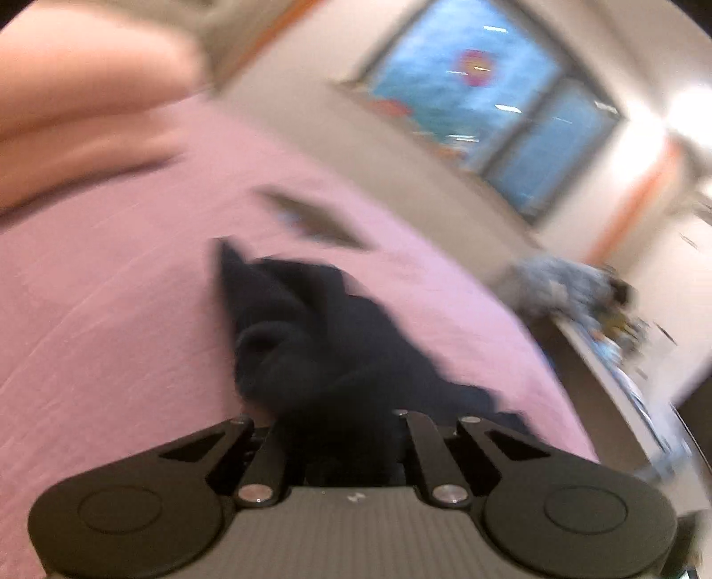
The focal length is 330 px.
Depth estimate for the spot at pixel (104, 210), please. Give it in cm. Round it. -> ~26 cm
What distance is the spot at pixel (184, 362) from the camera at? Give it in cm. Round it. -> ~21 cm
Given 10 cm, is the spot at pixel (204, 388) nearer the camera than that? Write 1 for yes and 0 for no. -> 0
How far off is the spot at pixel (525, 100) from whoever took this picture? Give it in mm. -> ~1512 mm
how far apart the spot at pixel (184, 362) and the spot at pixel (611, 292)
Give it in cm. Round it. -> ~232 cm
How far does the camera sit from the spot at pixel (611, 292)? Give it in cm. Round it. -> ~167 cm
